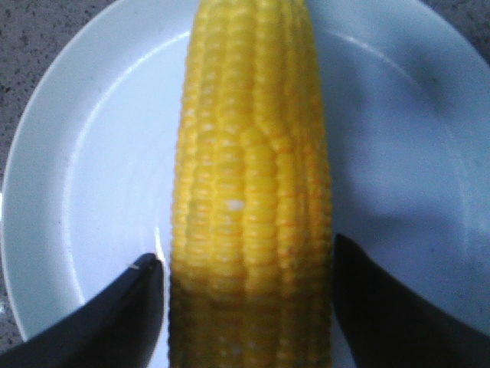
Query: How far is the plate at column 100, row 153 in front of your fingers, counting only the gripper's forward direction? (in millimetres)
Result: I'd say 52 mm.
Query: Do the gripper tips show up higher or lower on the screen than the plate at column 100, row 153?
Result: In the photo, the gripper tips appear lower than the plate at column 100, row 153.
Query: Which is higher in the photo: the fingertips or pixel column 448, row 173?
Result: In the photo, pixel column 448, row 173 appears higher than the fingertips.
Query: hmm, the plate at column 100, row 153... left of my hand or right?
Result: I'm going with left.
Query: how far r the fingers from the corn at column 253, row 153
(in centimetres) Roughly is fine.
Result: Approximately 5 cm.
